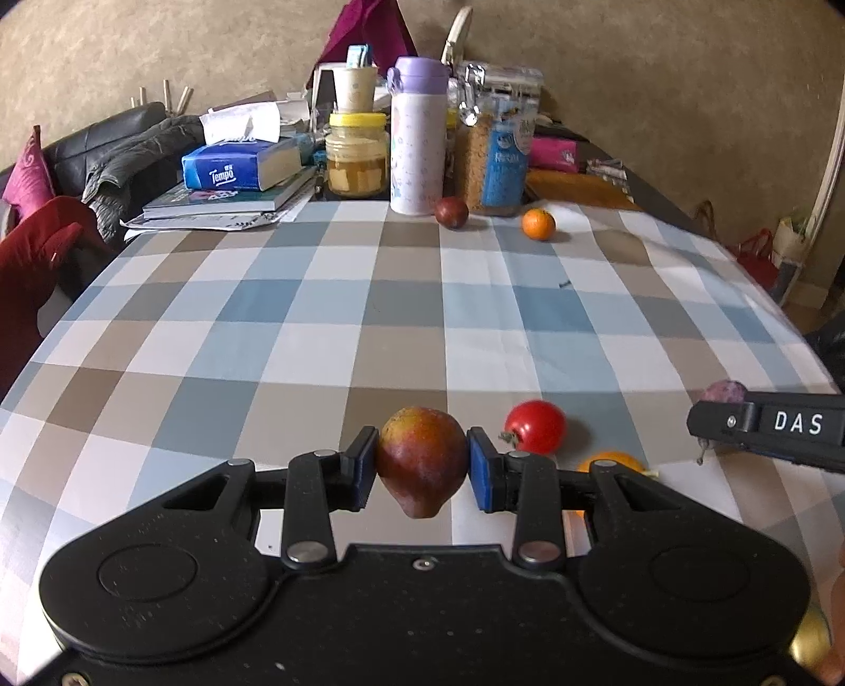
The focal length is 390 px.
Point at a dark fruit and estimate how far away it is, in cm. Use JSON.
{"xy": [450, 210], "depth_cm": 41.3}
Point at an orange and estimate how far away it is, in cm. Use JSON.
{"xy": [538, 225], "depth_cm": 40.9}
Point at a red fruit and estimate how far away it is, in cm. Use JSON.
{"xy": [535, 425], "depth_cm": 20.3}
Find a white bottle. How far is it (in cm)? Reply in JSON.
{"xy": [418, 82], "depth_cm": 35.0}
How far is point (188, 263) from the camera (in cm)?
36.7
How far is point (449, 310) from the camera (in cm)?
31.8
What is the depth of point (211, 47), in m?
1.08
